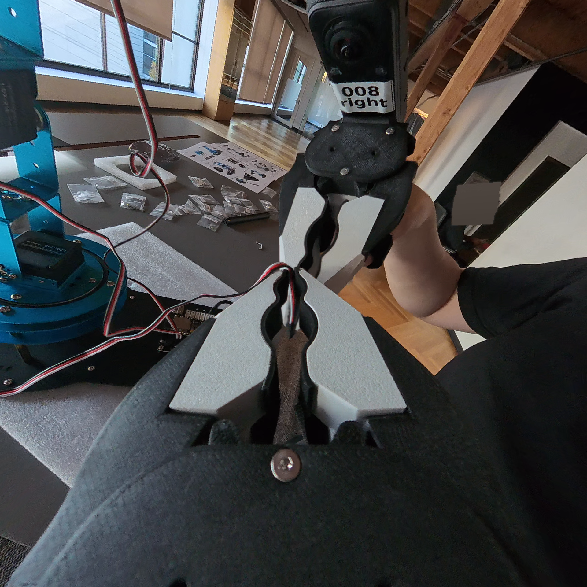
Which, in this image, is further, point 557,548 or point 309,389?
point 557,548

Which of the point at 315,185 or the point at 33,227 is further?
the point at 33,227

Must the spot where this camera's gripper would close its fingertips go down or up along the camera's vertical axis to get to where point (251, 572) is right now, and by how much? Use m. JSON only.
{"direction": "down", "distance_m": 0.057}

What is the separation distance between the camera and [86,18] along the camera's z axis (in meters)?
3.176

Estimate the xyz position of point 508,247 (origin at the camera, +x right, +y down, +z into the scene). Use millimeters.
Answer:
(2312, -495, 2648)

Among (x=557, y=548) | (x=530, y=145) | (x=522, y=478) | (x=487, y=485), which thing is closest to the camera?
(x=487, y=485)

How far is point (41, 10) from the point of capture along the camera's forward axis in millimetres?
2759

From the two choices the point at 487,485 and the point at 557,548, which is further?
the point at 557,548

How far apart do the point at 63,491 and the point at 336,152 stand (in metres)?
0.327

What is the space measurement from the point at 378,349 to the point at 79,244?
0.278 meters

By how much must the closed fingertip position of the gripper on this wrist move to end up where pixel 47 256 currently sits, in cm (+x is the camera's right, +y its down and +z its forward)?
(-20.5, -1.7, 5.3)

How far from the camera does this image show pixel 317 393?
69 millimetres

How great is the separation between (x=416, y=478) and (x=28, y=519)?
0.898ft

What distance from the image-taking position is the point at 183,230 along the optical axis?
1.604 feet

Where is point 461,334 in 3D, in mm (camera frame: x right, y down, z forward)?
(1870, 455, 2746)

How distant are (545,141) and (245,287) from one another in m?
6.057

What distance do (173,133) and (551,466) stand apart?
1178 mm

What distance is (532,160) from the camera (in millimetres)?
4201

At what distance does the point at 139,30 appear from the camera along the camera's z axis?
388.2 cm

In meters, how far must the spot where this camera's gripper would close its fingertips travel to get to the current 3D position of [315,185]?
0.075

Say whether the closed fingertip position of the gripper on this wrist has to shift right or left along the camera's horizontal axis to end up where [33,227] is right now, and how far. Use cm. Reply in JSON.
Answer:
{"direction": "left", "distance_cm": 23.5}

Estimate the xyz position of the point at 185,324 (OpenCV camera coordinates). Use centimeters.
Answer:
(-12.6, 3.6, 28.7)

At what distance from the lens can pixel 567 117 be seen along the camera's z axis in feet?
12.502

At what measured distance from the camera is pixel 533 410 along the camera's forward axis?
0.211 meters

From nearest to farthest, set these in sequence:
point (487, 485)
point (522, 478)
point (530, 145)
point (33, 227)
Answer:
point (487, 485), point (522, 478), point (33, 227), point (530, 145)

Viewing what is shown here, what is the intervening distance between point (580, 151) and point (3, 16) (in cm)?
656.7

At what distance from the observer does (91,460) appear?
5.5cm
